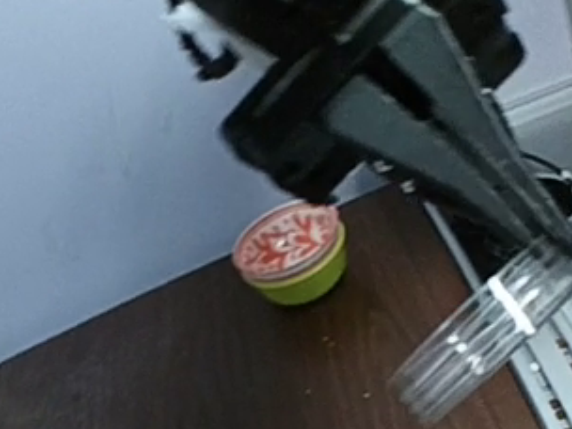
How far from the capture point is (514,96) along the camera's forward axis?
2.551 ft

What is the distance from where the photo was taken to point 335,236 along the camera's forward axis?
24.43 inches

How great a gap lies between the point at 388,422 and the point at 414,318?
0.372ft

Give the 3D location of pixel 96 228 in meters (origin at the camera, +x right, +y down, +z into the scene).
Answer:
(-0.251, 0.015, 0.819)

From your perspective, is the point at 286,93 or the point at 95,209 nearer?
the point at 286,93

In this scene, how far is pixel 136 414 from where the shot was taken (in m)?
0.62

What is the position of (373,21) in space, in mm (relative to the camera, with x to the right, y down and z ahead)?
(26, -58, 184)

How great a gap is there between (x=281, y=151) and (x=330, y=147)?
1.6cm

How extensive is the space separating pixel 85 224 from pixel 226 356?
0.30 meters

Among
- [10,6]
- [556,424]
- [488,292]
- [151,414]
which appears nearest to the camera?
[488,292]

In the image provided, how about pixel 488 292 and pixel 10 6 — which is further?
pixel 10 6

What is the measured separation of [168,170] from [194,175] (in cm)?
3.4

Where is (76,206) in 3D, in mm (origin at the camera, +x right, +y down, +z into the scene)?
(-273, -16, 799)

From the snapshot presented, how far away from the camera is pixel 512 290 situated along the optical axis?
6.13 inches

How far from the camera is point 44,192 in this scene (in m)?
0.78

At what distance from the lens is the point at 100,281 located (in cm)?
86.3

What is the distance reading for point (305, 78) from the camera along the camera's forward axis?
19.2cm

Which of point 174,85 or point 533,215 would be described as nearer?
point 533,215

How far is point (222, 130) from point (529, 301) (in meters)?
0.11

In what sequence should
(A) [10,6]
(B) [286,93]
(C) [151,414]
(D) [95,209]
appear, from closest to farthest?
(B) [286,93], (C) [151,414], (A) [10,6], (D) [95,209]

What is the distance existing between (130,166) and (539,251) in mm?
677

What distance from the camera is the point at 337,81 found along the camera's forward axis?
18.4cm

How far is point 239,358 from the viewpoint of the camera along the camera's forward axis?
62.3 centimetres
